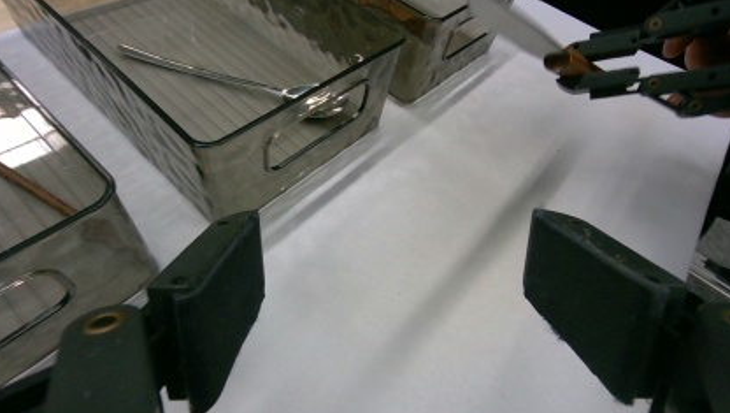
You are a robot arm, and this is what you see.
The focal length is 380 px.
> So how far away from us is the spot at pixel (x=585, y=178) in this picture in m? Reply in plain English.
0.310 meters from the camera.
> So how far away from us is the knife at pixel (x=567, y=57) in this picture in m? Reply in plain English.
0.211 meters from the camera.
> So how far away from us is the spot at pixel (x=583, y=341) in this picture in m? Reply in plain English.
0.082 meters from the camera.
> So how far away from us is the spot at pixel (x=416, y=317) in this picture in m? Reply in plain English.
0.219 meters from the camera.
> So how far away from us is the spot at pixel (x=397, y=285) in this picture in m? Reply in plain English.
0.229 meters from the camera.
> So how far away from us is the spot at pixel (x=558, y=127) in this picture in m? Reply in plain English.
0.343 meters from the camera.
> Tell me the distance between the camera and the spot at pixel (x=160, y=18). (Unit: m) Reply in plain English.
0.333 meters.
> Looking at this photo, what's the depth of the spot at pixel (x=534, y=269) in m? Reply in plain English.
That's 0.097 meters.
